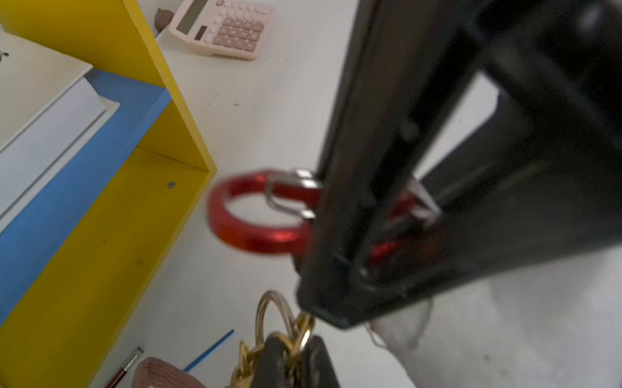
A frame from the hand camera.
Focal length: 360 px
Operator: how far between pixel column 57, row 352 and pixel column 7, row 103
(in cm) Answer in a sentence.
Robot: Pixel column 57, row 352 and pixel column 7, row 103 are 22.1 cm apart.
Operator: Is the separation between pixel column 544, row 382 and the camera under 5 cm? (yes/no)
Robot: No.
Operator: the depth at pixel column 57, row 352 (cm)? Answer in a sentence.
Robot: The picture puts pixel column 57, row 352 at a depth of 34.5 cm.
